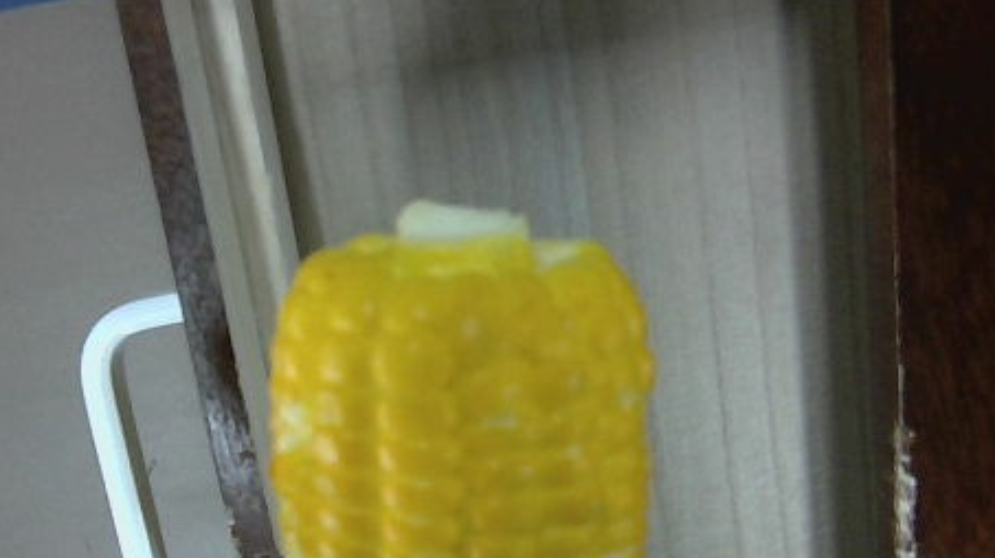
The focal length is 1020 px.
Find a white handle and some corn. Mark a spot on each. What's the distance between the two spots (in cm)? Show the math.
White handle: at (102, 361), depth ≈ 24.5 cm
Corn: at (462, 376), depth ≈ 10.6 cm
Gap in the image plane ≈ 7.7 cm
Depth gap = 24.5 - 10.6 = 13.9 cm
Distance = √(gap in the image plane² + depth gap²) = √(7.7² + 13.9²) = 15.9 cm
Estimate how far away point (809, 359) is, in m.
0.283
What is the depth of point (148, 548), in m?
0.254
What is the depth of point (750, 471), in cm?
29.1
